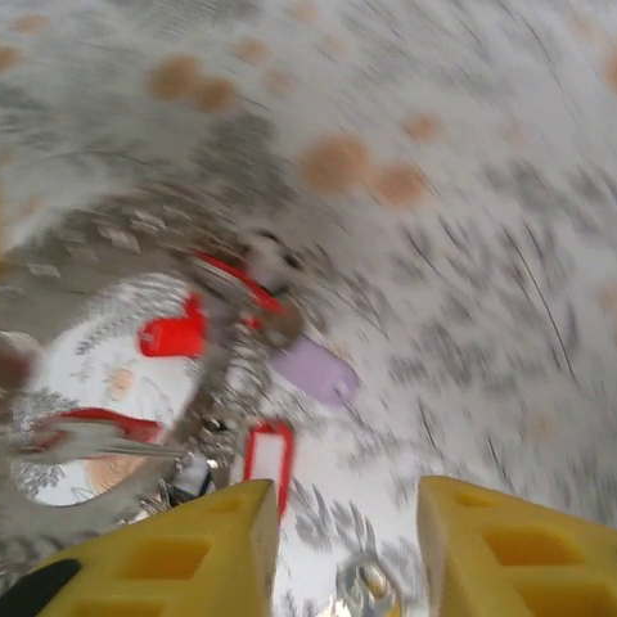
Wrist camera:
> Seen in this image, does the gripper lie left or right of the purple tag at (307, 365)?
right
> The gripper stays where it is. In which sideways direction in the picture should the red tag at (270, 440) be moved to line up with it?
right
